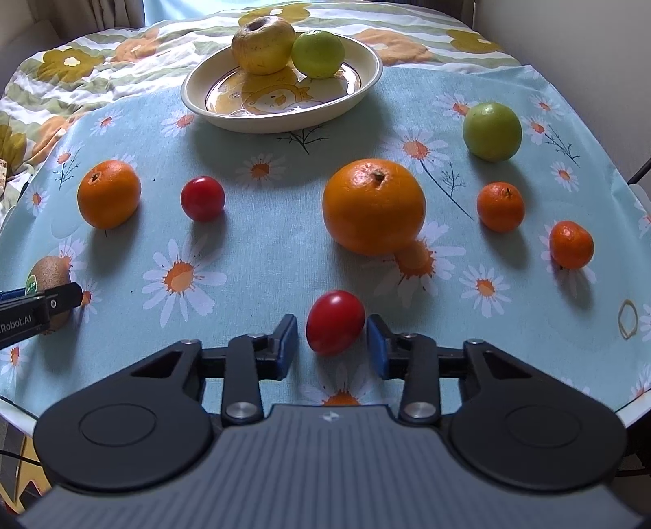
If a scanner read this picture from top to bottom, which of the red tomato seen at (335, 318) or the big orange seen at (374, 202) would get scanned last? the red tomato
In a left-right flipped copy of this picture, which side would the big orange seen at (374, 202) be on relative to the green fruit seen at (491, 127), left or right? right
Would the big orange seen at (374, 202) overhang the gripper more than the red tomato seen at (335, 318) does? yes
If the length of the red tomato seen at (335, 318) is found by multiplying the length of the big orange seen at (374, 202) by some factor, would a factor bigger than 1 be wrong? yes
A scanner reads this picture one horizontal line at a time, beginning with the top line. Which of the red tomato seen at (335, 318) or the green fruit seen at (491, 127) does it reach first? the green fruit
If the arm must grab whichever item is horizontally nearer the left edge of the image, which does it take, the big orange seen at (374, 202) or the green fruit seen at (491, 127)? the big orange
